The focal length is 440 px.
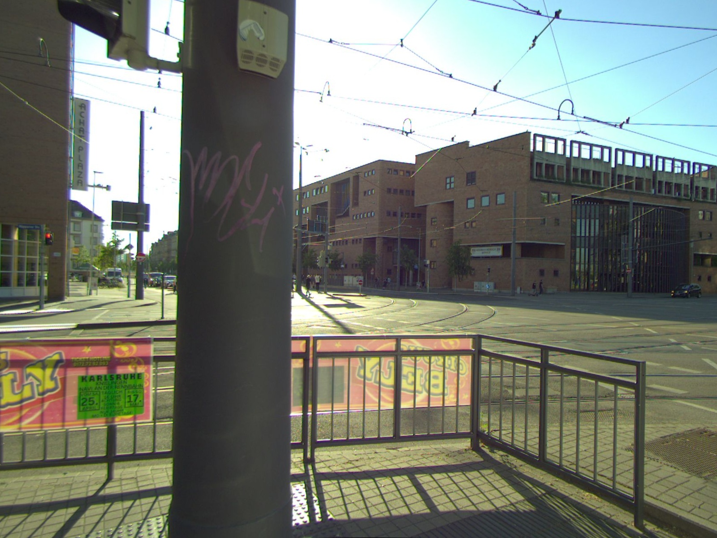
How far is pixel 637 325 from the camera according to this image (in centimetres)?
1428

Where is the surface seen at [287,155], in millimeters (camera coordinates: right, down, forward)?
(-332, -510, 2080)

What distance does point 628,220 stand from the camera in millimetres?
52228

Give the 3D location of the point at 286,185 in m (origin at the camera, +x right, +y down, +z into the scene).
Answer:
(-0.31, -0.34, 1.90)

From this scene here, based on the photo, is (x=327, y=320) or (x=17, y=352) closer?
(x=17, y=352)

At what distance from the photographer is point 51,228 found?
2368 cm

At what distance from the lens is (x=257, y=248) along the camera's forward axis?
5.94 feet

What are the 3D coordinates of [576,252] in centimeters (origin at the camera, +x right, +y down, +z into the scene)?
(2993, -219, 5968)

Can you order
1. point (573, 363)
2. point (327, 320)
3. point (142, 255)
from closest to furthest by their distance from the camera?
1. point (573, 363)
2. point (327, 320)
3. point (142, 255)

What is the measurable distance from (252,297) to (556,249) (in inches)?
2523

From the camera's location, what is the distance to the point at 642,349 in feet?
31.7

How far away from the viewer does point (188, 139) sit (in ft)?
5.70

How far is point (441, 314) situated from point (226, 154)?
16217 mm

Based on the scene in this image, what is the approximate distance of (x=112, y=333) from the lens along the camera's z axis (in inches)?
423

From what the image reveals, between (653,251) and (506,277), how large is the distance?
2201 centimetres

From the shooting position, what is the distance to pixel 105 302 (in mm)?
22184

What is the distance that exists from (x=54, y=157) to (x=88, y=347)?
19.7 metres

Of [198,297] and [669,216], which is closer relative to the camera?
[198,297]

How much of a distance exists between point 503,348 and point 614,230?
59.2 meters

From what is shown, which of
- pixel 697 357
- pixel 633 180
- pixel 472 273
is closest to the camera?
pixel 697 357

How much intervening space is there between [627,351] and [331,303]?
1513cm

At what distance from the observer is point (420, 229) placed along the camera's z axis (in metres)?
79.2
